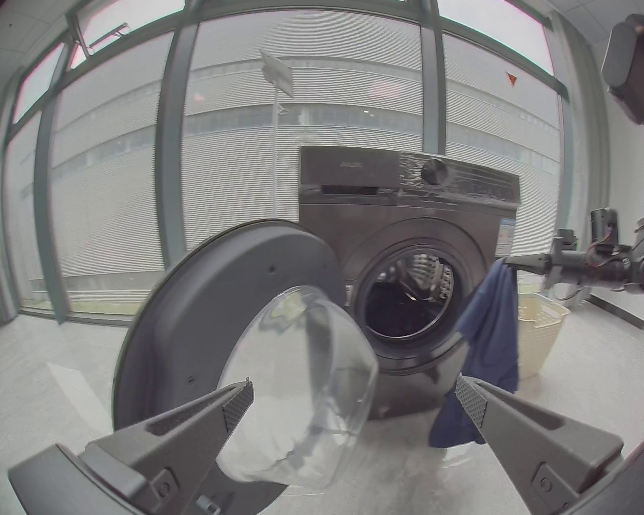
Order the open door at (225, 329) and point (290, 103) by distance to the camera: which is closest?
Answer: the open door at (225, 329)
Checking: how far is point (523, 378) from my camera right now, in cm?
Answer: 63.6 cm
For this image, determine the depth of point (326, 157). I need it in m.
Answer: 0.419 m
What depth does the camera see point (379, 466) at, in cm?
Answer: 45.4 cm
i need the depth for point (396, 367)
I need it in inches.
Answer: 21.9 in
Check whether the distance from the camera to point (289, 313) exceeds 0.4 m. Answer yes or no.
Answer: no
